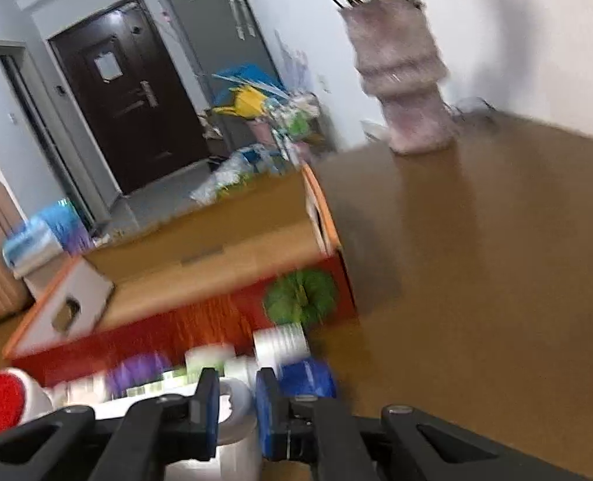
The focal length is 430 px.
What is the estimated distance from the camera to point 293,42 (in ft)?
6.99

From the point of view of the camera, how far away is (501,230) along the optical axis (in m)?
0.38

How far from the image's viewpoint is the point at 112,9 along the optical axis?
3.99 meters

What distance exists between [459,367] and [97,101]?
16.251 feet

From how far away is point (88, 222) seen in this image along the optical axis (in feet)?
12.31

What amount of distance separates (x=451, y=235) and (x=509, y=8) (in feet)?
1.40

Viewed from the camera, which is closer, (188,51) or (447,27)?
(447,27)

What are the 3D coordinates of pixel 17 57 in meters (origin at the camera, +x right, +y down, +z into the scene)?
(-2.602, -1.866, 3.300)

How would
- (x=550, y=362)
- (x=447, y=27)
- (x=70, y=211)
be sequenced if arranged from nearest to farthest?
(x=550, y=362)
(x=70, y=211)
(x=447, y=27)

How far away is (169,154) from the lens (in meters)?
4.76

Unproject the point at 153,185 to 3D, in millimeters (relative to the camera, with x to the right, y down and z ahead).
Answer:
(-1635, -657, 4816)

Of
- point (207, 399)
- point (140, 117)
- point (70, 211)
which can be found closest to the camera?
point (207, 399)

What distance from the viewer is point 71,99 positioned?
13.822 feet

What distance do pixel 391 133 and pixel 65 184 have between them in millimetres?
3654

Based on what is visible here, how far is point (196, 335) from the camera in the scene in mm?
327

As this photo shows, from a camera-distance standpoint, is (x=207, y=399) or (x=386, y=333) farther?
(x=386, y=333)

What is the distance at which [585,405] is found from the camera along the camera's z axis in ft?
0.65

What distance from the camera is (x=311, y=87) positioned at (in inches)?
86.85

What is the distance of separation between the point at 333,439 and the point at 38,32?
5298mm

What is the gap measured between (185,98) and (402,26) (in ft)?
14.53

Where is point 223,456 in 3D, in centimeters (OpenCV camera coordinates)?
(-3.7, 11.8, 21.3)

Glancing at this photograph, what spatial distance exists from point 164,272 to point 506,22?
64.7 cm

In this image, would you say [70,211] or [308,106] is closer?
[70,211]
